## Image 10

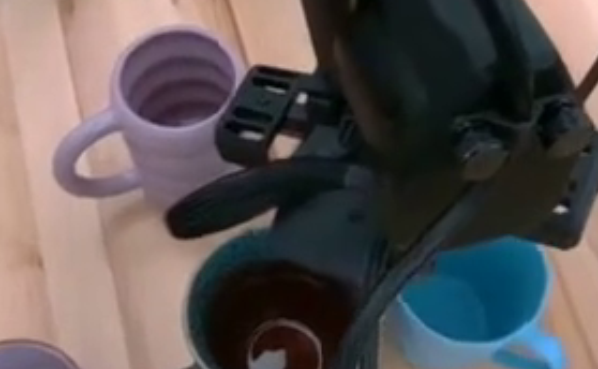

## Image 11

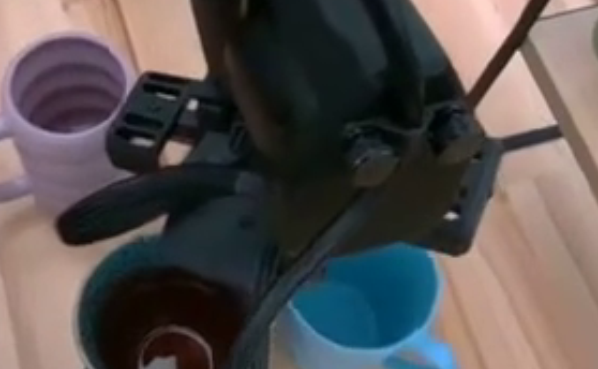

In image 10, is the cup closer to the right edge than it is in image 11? Yes.
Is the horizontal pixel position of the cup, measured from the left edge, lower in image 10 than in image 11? No.
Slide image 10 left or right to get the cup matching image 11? Left.
